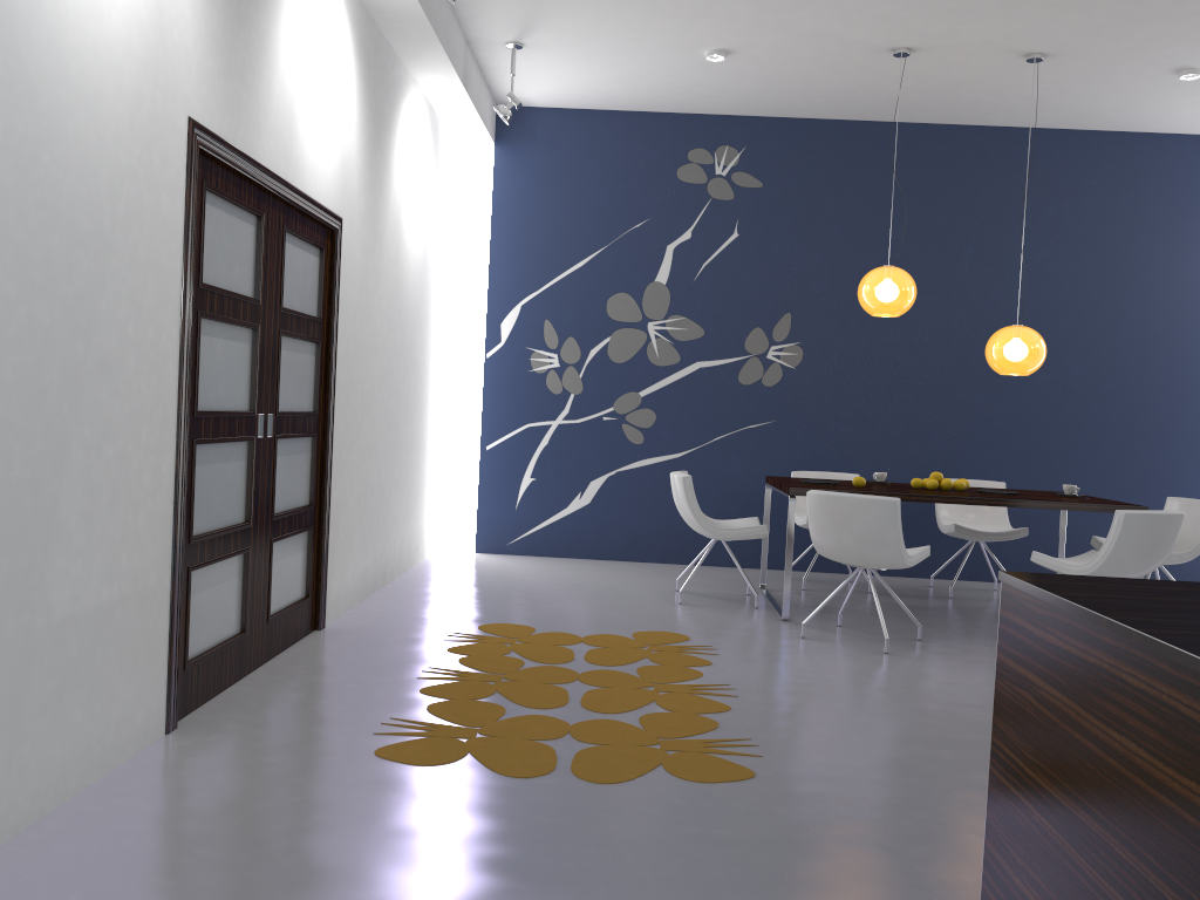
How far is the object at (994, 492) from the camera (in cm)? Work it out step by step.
Edge pixels: (977, 490), (1017, 491)
Physical size ≈ 24.9 cm
Apparent size = √((1017 - 977)² + (491 - 490)²) = 40 px
Focal length ≈ 1040 px
Distance = focal length · physical size / apparent size = 1040 · 24.9 / 40 = 647.4 cm
